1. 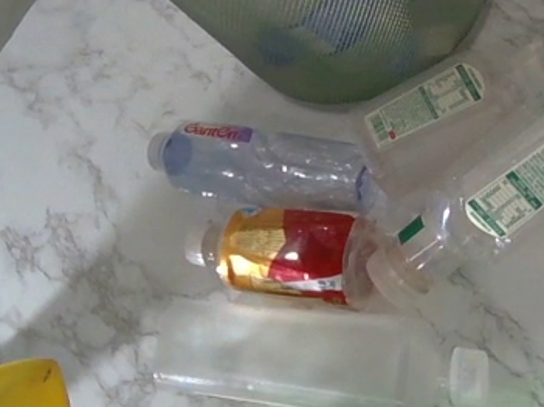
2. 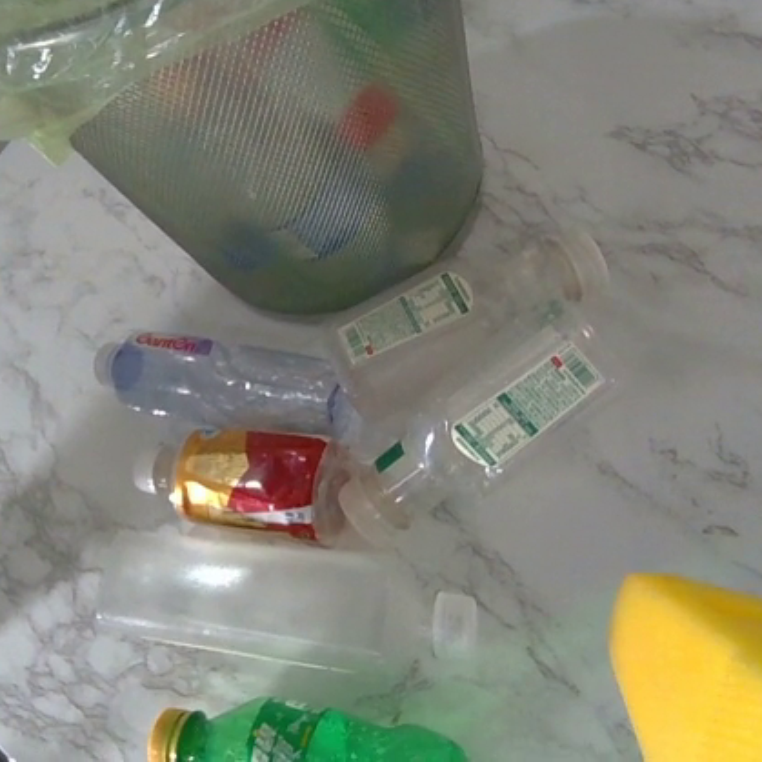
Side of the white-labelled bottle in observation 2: right.
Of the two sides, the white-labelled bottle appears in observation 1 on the right.
